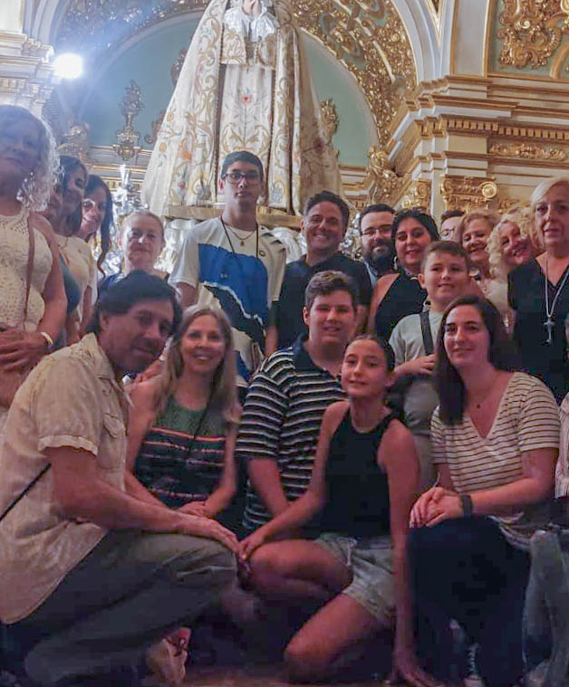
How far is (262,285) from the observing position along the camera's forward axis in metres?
4.44

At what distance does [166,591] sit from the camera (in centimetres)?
255

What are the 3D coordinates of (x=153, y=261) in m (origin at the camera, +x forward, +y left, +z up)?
(4.95, 0.62, 0.39)

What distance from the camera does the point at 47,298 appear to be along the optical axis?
322 cm

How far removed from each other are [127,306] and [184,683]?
1135mm

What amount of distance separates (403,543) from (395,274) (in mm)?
1531

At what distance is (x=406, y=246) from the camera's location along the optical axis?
4456mm

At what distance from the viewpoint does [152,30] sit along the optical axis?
14390 millimetres

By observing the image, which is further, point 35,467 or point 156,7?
point 156,7

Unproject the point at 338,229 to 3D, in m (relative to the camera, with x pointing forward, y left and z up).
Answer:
(4.36, -0.23, 0.48)

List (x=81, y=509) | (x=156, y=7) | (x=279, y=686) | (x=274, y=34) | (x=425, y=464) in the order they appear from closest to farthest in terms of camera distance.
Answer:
1. (x=81, y=509)
2. (x=279, y=686)
3. (x=425, y=464)
4. (x=274, y=34)
5. (x=156, y=7)

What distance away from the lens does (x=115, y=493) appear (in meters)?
2.49

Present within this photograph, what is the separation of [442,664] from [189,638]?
80 cm

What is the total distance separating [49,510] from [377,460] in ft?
3.82

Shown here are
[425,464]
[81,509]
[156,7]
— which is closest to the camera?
[81,509]

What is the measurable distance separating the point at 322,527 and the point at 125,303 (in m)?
1.16

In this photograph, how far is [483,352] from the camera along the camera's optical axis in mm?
3288

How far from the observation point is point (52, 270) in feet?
10.5

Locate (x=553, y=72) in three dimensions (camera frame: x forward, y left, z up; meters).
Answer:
(11.95, -3.11, 3.14)

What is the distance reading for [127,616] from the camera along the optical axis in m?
2.53

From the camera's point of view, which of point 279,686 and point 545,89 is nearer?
point 279,686

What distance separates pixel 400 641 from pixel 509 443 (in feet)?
2.20
